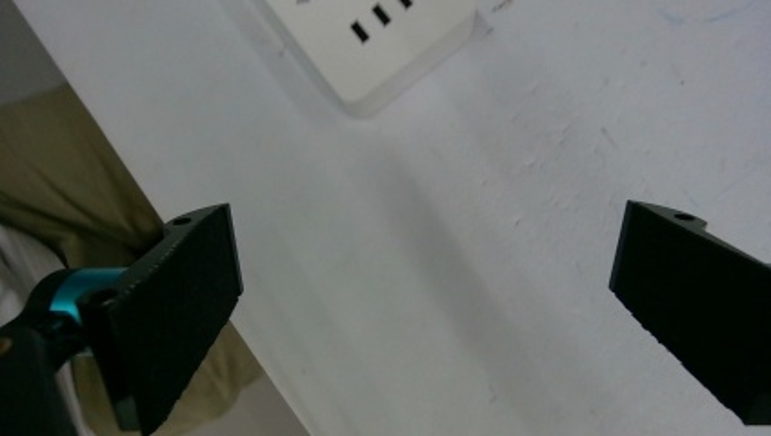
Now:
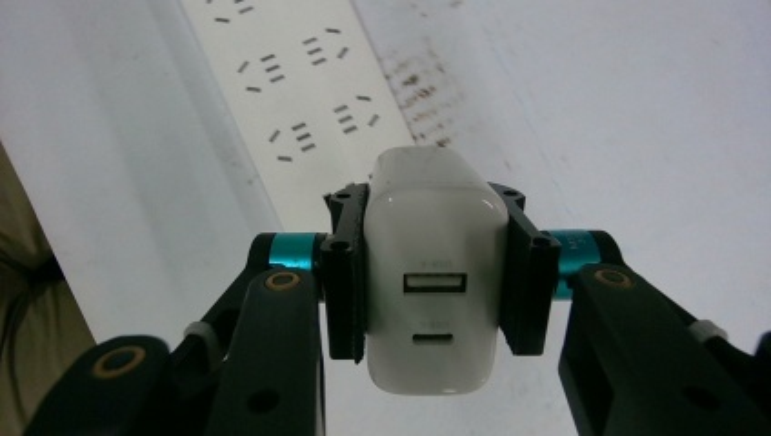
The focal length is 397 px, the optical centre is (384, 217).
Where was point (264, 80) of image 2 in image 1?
out of view
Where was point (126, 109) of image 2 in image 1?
[157, 19]
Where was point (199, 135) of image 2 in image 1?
[225, 23]
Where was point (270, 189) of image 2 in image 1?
[296, 34]
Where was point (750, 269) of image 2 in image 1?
out of view
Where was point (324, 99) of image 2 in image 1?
out of view
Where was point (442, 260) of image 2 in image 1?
out of view
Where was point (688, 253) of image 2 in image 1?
out of view
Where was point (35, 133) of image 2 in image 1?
[89, 63]
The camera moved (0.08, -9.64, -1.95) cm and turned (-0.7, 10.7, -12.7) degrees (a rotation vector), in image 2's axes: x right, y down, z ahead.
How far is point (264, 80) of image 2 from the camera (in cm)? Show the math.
Match in image 1: out of view, so can't triangulate
Depth: about 21.8 cm
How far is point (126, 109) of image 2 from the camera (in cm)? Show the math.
Match in image 1: (157, 19)
Lens distortion: small
Without the rotation = (157, 19) rotated by (0.7, -10.7, 12.7) degrees = (104, -73)
Shift in y = -73 - 109 = -182 px
Pixels from centre = -73 - 217 = -290 px
Depth = (focal length * move down - pixels from centre * move ahead) / shift = (397 * (-9.64) - (-290) * (-1.95)) / (-182) = (-3827.08 - 565.5) / (-182) = -4392.58 / (-182) = 24.1 cm
